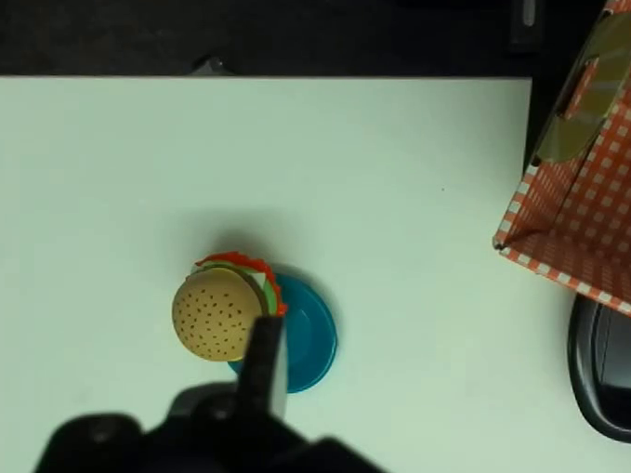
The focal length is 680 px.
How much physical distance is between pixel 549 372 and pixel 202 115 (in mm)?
318

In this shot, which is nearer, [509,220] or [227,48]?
[509,220]

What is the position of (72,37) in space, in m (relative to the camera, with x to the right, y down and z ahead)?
(-0.507, -0.416, 1.456)

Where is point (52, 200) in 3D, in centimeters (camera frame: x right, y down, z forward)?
(-21.5, -3.0, 56.7)

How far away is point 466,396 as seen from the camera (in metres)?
0.51

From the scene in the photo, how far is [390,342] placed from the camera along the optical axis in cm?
51.4

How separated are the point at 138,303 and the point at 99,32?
1038 mm

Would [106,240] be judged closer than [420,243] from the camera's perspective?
No

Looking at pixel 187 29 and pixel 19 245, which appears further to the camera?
pixel 187 29

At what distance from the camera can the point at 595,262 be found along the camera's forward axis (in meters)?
0.39

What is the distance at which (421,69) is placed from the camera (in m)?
1.28

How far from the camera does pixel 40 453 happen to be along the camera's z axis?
0.64m

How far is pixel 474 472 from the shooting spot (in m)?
0.52

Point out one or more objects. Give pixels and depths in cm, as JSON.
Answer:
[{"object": "teal disc", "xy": [311, 340], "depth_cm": 52.6}, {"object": "toy burger", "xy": [216, 313], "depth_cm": 47.3}]

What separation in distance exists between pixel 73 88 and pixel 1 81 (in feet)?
0.21

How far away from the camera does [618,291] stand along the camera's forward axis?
1.139 feet

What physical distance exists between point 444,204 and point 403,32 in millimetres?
872

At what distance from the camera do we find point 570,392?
19.11 inches
